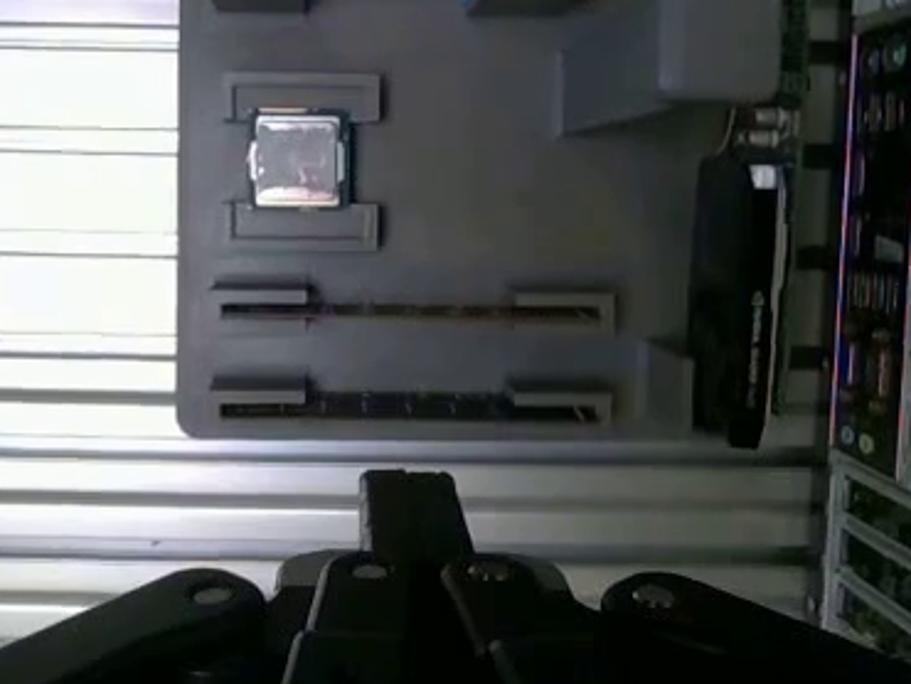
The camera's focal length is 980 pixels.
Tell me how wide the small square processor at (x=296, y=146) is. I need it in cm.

4 centimetres

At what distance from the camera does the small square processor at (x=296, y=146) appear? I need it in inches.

14 inches

